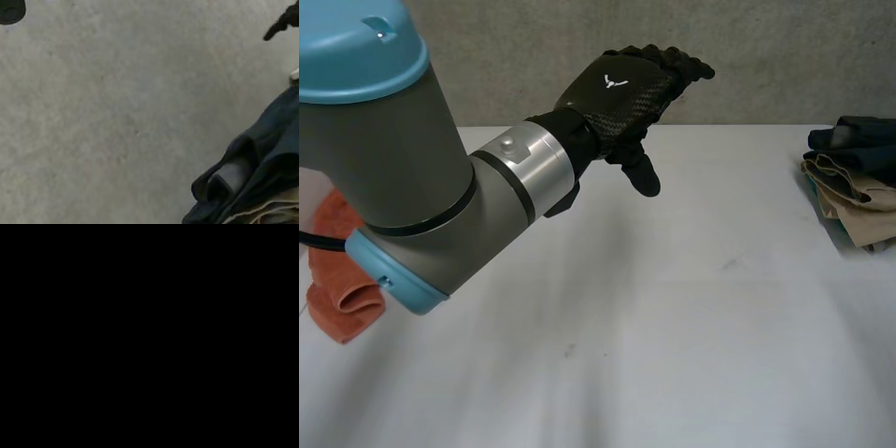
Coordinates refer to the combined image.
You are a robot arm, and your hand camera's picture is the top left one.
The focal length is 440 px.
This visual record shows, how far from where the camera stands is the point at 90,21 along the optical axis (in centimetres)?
99.3

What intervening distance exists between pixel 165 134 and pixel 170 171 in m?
0.091

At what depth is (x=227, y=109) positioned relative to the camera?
4.272 feet

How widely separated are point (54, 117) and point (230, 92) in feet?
2.203

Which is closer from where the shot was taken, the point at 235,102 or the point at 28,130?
the point at 28,130

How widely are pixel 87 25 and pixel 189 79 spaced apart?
352 mm

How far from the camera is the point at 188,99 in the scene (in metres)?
1.175

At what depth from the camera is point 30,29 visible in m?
0.860

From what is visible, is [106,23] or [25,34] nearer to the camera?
[25,34]

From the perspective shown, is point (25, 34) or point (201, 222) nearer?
point (201, 222)

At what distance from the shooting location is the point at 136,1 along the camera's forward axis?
3.735ft

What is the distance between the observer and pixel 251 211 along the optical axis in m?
0.566

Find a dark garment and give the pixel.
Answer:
(270, 153)

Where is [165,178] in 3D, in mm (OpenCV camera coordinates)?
(36, 157, 1009)

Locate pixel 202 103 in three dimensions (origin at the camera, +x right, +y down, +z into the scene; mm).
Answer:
(147, -21, 1218)

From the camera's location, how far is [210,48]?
1338 mm

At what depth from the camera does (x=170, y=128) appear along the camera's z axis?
1.082 metres

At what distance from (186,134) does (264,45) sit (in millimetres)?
683
